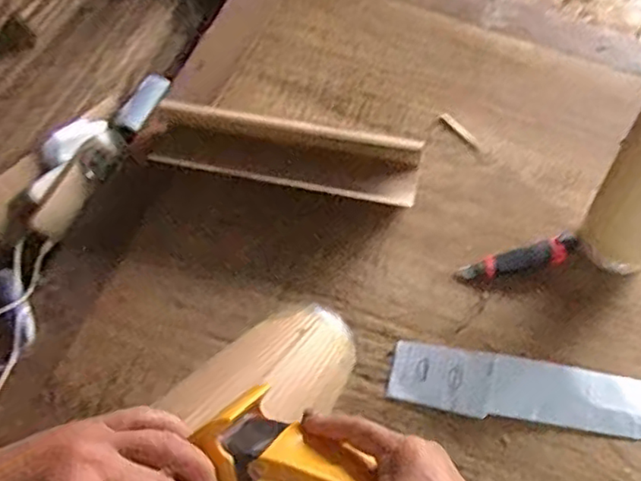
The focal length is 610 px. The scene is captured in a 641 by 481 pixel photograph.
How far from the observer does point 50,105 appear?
2.967ft

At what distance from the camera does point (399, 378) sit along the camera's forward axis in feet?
2.542

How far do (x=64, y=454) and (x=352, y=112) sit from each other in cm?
72.8

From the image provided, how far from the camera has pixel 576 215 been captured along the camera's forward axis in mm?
866

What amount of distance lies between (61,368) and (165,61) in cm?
52.6

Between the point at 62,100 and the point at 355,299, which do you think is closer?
the point at 355,299

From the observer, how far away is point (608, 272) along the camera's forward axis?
80.8cm

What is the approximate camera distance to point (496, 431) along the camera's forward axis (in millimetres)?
732

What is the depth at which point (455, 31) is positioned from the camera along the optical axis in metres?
1.021

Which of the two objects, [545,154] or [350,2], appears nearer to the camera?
[545,154]

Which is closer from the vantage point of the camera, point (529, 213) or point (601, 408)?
point (601, 408)

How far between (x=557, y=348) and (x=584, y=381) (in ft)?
0.222

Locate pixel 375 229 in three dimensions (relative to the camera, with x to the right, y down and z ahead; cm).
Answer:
(8.3, -1.4, 86.4)

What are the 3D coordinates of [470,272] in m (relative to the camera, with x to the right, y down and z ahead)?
(0.214, 0.046, 0.831)

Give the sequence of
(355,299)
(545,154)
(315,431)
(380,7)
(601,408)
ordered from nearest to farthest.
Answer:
(315,431) < (601,408) < (355,299) < (545,154) < (380,7)

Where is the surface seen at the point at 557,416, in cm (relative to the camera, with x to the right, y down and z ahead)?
(30.2, 22.4, 72.2)

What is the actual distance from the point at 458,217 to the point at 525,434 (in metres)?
0.324

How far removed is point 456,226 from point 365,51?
34.4 cm

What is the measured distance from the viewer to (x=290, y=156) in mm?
908

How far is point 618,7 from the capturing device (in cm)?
176.8

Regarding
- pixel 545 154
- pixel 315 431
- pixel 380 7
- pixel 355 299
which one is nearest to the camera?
pixel 315 431

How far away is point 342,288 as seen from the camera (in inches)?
32.92

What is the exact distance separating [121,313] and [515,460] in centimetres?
53.6
